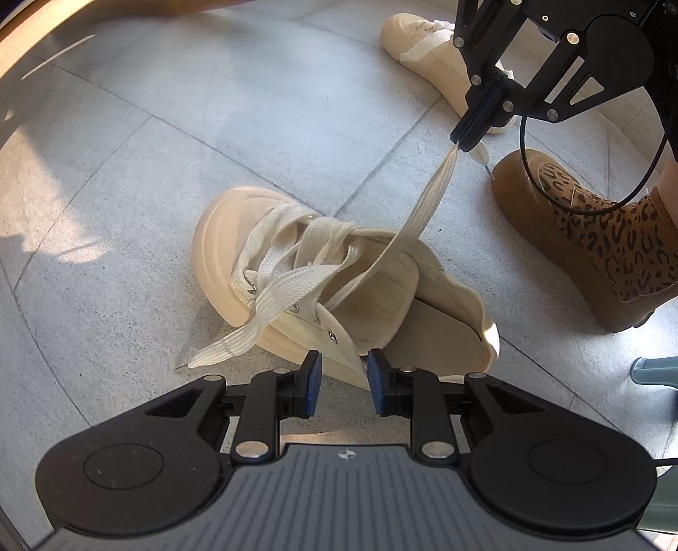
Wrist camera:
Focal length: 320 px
Prompt: Quick one: depth of pixel (384,32)?
Response: about 363 millimeters

Prompt: Range to pixel (95,378)?
Response: about 218 millimeters

Prompt: What depth would a depth sensor at the camera report for pixel (576,214)?
Response: about 245 millimeters

Prompt: need distance pixel (95,378) to pixel (334,45)
Response: about 528 millimeters

Prompt: Need the closer of pixel (430,233) and pixel (334,45) to the camera.
Response: pixel (430,233)

